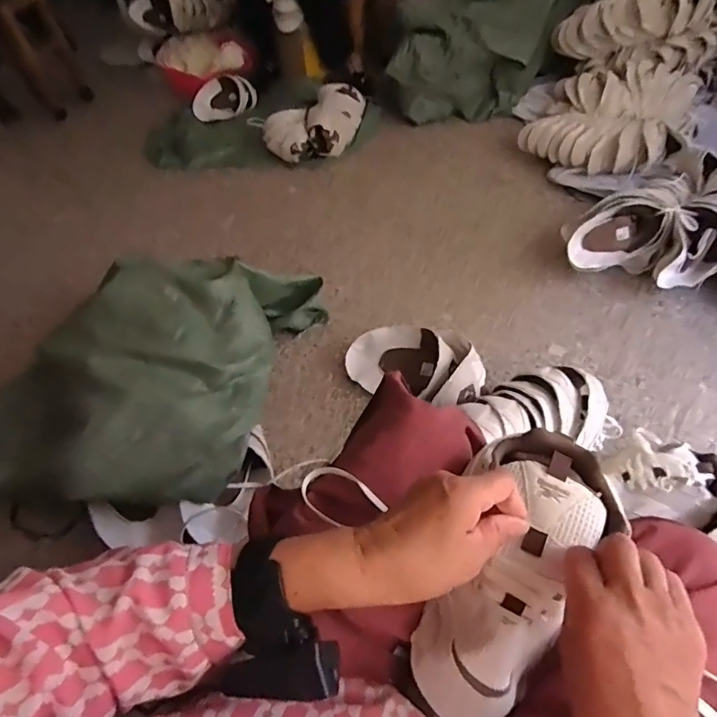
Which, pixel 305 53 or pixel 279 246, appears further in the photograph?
pixel 305 53

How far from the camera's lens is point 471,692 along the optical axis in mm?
337

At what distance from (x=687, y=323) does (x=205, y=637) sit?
114.9cm

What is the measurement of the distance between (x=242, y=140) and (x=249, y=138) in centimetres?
2.6

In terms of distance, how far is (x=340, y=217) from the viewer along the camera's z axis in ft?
4.47

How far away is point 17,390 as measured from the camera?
0.88 metres

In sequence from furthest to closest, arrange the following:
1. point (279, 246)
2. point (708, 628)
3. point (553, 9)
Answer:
point (553, 9) > point (279, 246) > point (708, 628)

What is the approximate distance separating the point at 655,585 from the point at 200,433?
0.66m

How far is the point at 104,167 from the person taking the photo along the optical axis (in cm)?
141.6

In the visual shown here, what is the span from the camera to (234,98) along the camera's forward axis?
1663 mm

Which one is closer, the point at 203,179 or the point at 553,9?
the point at 203,179

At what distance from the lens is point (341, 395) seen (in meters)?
0.99

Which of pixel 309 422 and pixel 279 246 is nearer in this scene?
pixel 309 422

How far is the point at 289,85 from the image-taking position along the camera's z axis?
1794 millimetres

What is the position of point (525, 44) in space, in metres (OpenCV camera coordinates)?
(0.532, -0.998, 1.500)

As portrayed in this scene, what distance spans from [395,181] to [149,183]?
2.455ft

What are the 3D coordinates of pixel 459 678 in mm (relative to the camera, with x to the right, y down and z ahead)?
(73, 229, 338)

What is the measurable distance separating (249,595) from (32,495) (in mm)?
798

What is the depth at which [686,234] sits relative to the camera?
1.05m

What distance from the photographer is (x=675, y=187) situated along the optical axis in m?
1.14

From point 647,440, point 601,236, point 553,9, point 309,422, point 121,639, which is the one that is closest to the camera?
point 121,639

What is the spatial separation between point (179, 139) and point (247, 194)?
371mm

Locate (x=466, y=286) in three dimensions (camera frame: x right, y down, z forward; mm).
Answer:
(268, -180, 1171)
